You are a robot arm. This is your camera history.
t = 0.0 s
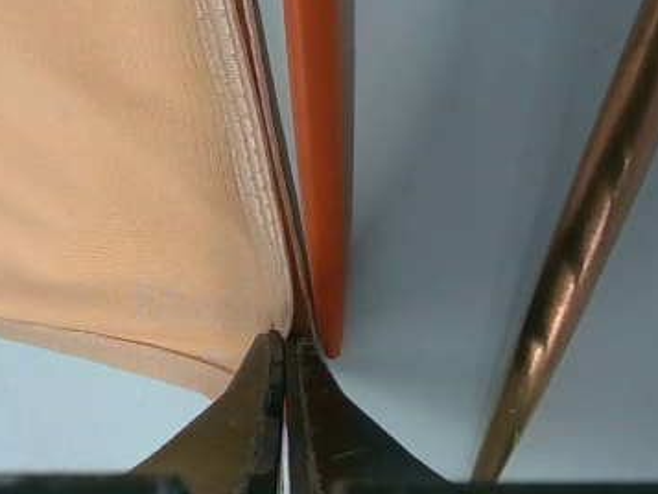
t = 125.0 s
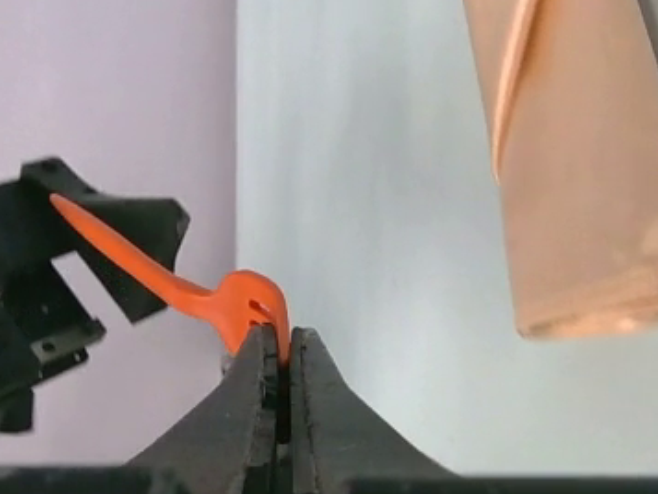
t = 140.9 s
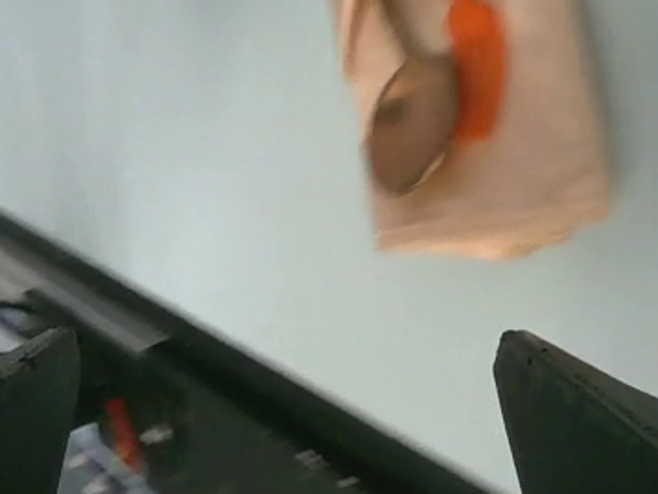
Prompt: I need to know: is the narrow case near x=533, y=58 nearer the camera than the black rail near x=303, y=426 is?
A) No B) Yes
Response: B) Yes

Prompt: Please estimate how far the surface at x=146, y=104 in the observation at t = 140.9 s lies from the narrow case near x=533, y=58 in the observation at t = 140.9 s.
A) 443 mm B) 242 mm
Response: B) 242 mm

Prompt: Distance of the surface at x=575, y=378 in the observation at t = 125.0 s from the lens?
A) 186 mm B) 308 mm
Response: B) 308 mm

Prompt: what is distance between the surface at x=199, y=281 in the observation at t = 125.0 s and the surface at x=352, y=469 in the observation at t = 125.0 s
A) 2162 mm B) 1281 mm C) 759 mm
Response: C) 759 mm

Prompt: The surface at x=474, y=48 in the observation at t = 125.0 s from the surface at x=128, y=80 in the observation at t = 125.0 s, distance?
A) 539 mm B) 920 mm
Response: A) 539 mm

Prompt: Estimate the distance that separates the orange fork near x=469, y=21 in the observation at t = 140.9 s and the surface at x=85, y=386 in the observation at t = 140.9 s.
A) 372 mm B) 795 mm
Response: A) 372 mm

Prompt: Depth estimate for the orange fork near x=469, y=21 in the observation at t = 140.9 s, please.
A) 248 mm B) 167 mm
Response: A) 248 mm

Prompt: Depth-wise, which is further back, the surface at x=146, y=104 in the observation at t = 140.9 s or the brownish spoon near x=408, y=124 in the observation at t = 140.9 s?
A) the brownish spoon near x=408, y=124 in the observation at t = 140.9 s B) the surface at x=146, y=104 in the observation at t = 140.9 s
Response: B) the surface at x=146, y=104 in the observation at t = 140.9 s

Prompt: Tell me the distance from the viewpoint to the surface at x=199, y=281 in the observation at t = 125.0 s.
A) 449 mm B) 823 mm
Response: B) 823 mm

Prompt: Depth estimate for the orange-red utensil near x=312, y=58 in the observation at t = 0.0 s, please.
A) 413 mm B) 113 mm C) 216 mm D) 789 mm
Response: B) 113 mm

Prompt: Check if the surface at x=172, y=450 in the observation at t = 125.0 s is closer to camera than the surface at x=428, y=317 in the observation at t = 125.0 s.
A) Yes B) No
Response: A) Yes

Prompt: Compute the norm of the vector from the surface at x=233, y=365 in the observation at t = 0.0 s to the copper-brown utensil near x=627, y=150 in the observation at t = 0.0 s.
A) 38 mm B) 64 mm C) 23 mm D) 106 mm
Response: D) 106 mm

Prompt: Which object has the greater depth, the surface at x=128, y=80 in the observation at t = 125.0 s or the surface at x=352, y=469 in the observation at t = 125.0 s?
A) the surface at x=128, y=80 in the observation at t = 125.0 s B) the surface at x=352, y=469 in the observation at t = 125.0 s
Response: A) the surface at x=128, y=80 in the observation at t = 125.0 s

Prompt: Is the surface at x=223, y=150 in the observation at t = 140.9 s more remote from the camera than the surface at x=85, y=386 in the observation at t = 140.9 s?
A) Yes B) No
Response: B) No

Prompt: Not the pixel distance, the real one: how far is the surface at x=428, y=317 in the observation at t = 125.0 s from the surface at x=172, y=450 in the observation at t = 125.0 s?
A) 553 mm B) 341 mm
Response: B) 341 mm

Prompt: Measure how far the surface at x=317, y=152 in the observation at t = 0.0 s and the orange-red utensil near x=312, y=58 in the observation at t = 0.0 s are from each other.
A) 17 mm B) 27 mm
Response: A) 17 mm

